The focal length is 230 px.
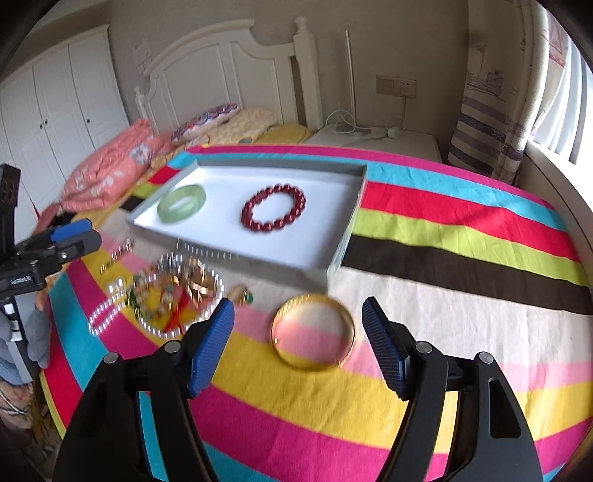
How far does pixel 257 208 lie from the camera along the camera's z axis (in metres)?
0.270

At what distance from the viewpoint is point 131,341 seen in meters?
0.159

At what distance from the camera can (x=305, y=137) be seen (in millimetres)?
902

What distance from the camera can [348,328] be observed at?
6.07 inches

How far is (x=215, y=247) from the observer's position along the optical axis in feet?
0.613

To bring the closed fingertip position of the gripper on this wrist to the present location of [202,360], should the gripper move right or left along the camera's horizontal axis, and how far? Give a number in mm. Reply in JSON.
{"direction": "left", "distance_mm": 37}

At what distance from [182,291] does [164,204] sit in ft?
0.573

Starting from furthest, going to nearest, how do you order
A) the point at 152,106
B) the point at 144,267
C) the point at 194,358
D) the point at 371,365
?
1. the point at 152,106
2. the point at 144,267
3. the point at 371,365
4. the point at 194,358

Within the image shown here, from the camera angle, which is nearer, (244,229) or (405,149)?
(244,229)

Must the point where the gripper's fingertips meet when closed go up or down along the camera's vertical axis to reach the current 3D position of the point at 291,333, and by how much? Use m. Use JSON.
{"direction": "down", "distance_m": 0.027}

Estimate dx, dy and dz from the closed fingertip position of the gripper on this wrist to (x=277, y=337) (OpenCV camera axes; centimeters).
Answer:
(-1.6, 3.0, 2.7)

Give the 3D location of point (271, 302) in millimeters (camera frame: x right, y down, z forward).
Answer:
(-22, 46, 179)

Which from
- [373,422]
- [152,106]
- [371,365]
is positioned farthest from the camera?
[152,106]

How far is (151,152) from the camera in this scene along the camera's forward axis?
3.253 feet

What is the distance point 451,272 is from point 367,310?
123 millimetres

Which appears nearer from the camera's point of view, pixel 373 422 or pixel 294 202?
pixel 373 422

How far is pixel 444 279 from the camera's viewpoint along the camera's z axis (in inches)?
6.58

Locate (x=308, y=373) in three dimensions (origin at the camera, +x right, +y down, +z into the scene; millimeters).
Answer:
(6, 85, 134)

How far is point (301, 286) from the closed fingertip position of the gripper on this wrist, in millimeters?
48

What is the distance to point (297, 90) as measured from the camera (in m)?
0.911

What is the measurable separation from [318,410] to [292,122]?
1171 mm

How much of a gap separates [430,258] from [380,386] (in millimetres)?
123

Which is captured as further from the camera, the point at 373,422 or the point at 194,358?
the point at 373,422

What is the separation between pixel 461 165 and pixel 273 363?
2.488 ft

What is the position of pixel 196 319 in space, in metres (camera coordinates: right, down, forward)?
(-0.085, 0.062, 0.170)

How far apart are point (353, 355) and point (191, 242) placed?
16.9 cm

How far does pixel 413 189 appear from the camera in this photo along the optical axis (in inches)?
10.53
